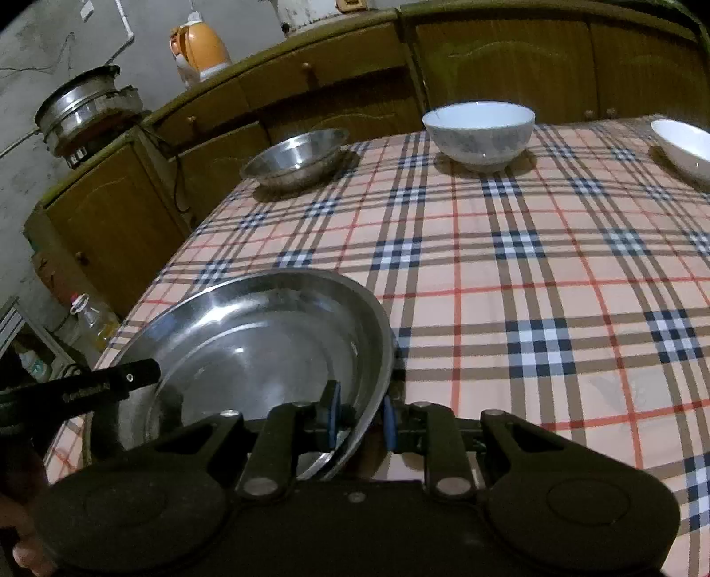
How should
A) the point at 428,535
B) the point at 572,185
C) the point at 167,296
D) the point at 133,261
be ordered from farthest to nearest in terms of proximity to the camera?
the point at 133,261
the point at 167,296
the point at 572,185
the point at 428,535

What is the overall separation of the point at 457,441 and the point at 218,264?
346 millimetres

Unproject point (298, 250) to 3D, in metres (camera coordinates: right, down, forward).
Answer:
(-0.059, -0.061, 0.326)

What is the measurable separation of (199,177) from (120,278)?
1.519ft

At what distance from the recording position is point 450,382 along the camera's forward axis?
17.9cm

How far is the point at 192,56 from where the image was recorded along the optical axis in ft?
2.12

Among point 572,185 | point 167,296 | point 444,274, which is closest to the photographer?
point 444,274

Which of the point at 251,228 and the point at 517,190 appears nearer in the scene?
the point at 517,190

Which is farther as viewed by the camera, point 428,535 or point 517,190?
point 517,190

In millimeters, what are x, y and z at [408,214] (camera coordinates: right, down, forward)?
(51, -95, 315)

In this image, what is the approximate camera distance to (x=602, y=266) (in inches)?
7.72

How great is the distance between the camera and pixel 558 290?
0.20 metres

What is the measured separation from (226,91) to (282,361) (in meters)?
0.76

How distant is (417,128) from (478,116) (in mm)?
327

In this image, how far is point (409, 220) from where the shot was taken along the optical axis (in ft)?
1.01

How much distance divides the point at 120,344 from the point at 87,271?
0.89 meters

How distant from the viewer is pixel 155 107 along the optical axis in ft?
3.79

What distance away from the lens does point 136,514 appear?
0.129 ft

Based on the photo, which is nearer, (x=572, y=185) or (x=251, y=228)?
(x=572, y=185)

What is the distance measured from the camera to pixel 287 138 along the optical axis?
2.386 feet

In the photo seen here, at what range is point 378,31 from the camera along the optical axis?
47.8 cm

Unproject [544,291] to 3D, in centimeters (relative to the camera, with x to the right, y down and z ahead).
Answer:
(12.8, -1.3, 20.0)

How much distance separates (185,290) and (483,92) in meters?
0.65
